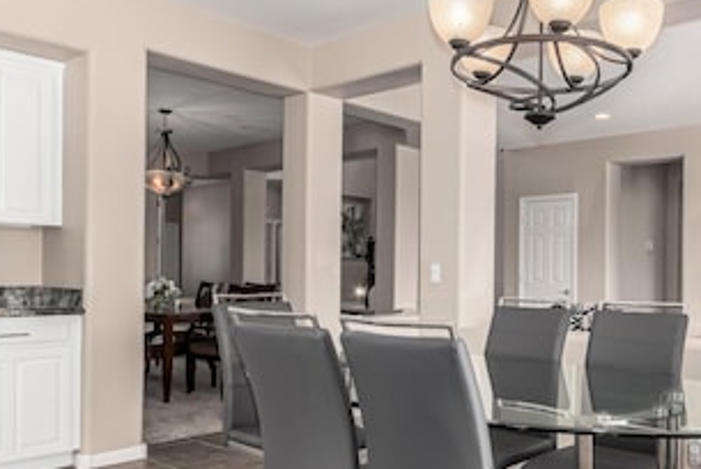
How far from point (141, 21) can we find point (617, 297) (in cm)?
577

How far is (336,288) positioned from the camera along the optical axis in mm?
5364

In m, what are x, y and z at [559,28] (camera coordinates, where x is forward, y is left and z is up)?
(2.26, -0.65, 0.64)

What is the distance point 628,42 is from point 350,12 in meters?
2.47

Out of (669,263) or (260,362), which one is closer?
(260,362)

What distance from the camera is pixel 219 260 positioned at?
11317mm

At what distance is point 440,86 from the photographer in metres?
4.27

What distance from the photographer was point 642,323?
2.74 meters

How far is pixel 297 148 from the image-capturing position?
533 cm

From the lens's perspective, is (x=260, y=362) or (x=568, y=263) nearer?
(x=260, y=362)

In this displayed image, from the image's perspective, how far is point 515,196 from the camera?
29.2 feet

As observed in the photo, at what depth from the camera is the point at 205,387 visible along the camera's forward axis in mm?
6998

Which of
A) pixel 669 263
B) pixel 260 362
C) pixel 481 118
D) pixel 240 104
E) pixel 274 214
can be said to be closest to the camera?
pixel 260 362

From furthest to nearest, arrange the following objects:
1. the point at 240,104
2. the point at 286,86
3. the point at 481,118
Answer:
1. the point at 240,104
2. the point at 286,86
3. the point at 481,118

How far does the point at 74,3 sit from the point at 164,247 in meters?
7.51

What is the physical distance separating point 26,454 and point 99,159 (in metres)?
1.58

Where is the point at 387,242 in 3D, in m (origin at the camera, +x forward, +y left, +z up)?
(6.92, -0.37, -0.08)

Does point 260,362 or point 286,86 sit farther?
point 286,86

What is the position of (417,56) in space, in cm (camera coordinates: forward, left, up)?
(444, -41, 105)

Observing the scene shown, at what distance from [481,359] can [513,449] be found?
369 mm

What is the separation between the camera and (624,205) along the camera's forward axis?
28.0ft

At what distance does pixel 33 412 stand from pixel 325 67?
2.68 m

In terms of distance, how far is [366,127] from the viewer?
7152 mm
